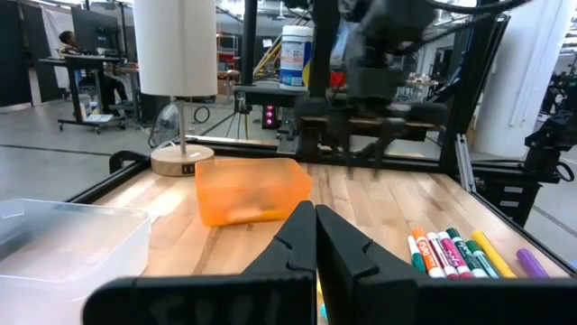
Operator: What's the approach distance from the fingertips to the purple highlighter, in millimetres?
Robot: Roughly 183 mm
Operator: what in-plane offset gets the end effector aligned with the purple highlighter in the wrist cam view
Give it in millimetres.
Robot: Right 273 mm / down 172 mm
